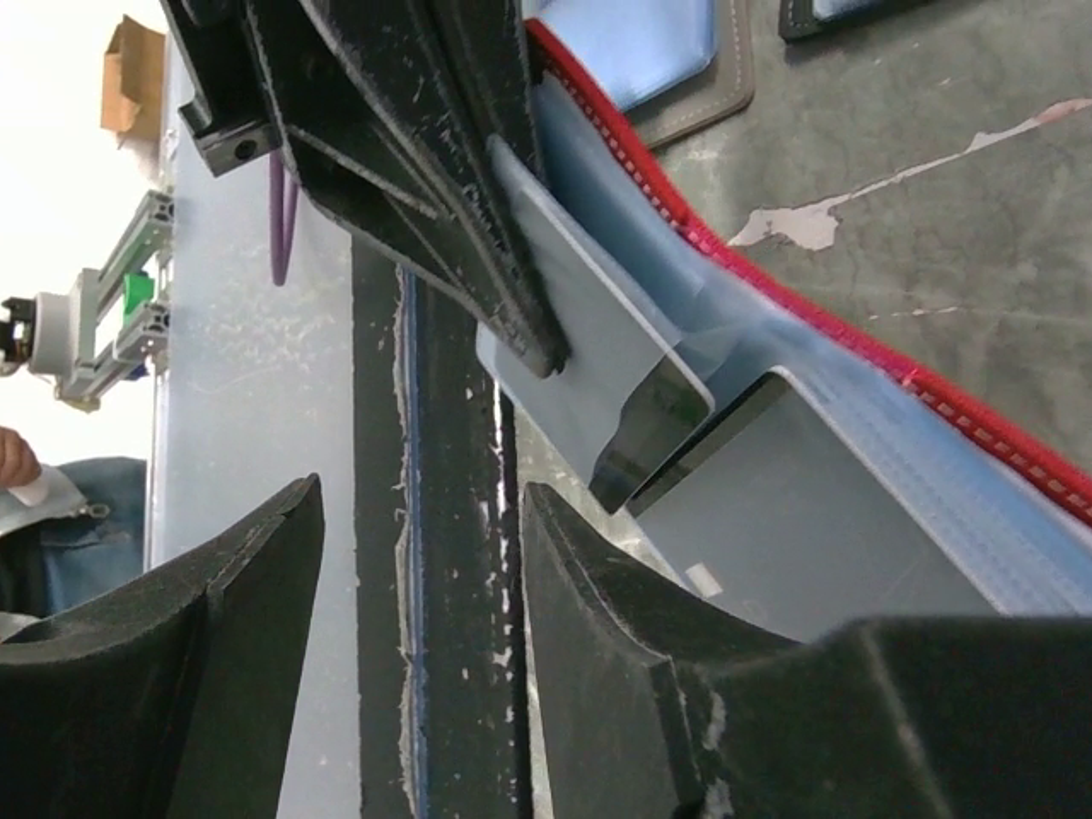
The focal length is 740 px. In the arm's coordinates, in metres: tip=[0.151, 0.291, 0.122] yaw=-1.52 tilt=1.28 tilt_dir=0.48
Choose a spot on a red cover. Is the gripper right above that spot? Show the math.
Red cover: pixel (993, 434)
Where the gripper would land: (604, 508)
Offset right in the image ~ 0.084 m
Offset up in the image ~ 0.008 m
Image right, in the arm's axes = (cos(yaw), sin(yaw)) = (cos(-1.52), sin(-1.52)) = (0.051, -0.999)
Image up, in the arm's axes = (-sin(yaw), cos(yaw)) = (0.999, 0.051)
Move = offset right * image right + offset up * image up = 0.084 * (0.051, -0.999) + 0.008 * (0.999, 0.051) = (0.012, -0.084) m
New position = tip + move = (0.151, 0.291) + (0.012, -0.084) = (0.163, 0.207) m
Length of the move = sqrt(0.012**2 + (-0.084)**2) = 0.085 m
Lined up (within 0.02 m)? 0.085 >= 0.02, so no
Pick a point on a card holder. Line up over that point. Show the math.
Card holder: pixel (642, 41)
Where the gripper would land: (604, 508)
Offset right in the image ~ -0.014 m (as if seen from straight overhead; perspective puts the point's pixel right of the landing spot)
Offset up in the image ~ 0.156 m
Image right, in the arm's axes = (cos(yaw), sin(yaw)) = (cos(-1.52), sin(-1.52)) = (0.051, -0.999)
Image up, in the arm's axes = (-sin(yaw), cos(yaw)) = (0.999, 0.051)
Move = offset right * image right + offset up * image up = -0.014 * (0.051, -0.999) + 0.156 * (0.999, 0.051) = (0.155, 0.022) m
New position = tip + move = (0.151, 0.291) + (0.155, 0.022) = (0.306, 0.313) m
Length of the move = sqrt(0.155**2 + 0.022**2) = 0.157 m
Lined up to begin with (within 0.02 m)? 0.157 >= 0.02, so no
